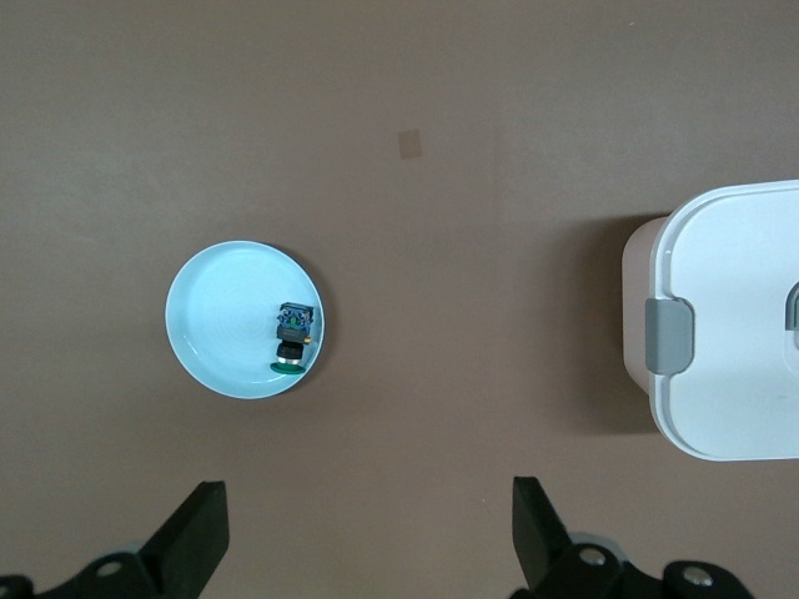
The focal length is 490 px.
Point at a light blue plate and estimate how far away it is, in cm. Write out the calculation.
Location: (229, 292)
Edges: (190, 374), (299, 265)
Apparent size = √((299 − 190)² + (374 − 265)²) = 154 px
Actual size ≈ 18.1 cm
Depth = focal length × actual size ÷ apparent size = 490 × 18.1 ÷ 154 = 57.6 cm
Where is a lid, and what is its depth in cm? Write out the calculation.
Location: (722, 336)
Edges: (722, 189), (722, 459)
Apparent size = 459 − 189 = 270 px
Actual size ≈ 22.9 cm
Depth = focal length × actual size ÷ apparent size = 490 × 22.9 ÷ 270 = 41.6 cm
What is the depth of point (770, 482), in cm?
57.4
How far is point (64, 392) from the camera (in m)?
0.594
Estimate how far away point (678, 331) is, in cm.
39.8
